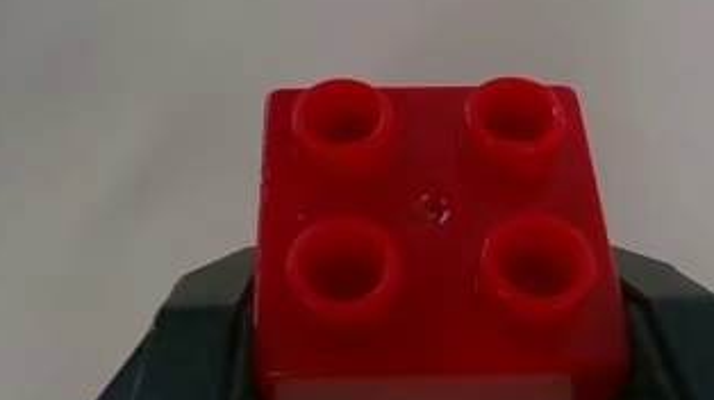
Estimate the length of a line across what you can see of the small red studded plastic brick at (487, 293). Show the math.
Actual span ≈ 3.1 cm
Edge pixels: (254, 299), (620, 291)
Apparent span = √((620 - 254)² + (299 - 291)²) = 366 px
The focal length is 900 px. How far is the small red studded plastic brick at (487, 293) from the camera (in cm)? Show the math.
Distance from the camera = focal length · actual span / apparent span = 900 · 3.1 / 366 = 7.6 cm
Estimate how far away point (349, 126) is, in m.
0.087
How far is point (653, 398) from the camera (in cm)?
6.9
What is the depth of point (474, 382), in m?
0.073
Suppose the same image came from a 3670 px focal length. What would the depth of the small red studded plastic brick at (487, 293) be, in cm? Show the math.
Distance from the camera = focal length · actual span / apparent span = 3670 · 3.1 / 366 = 31.1 cm
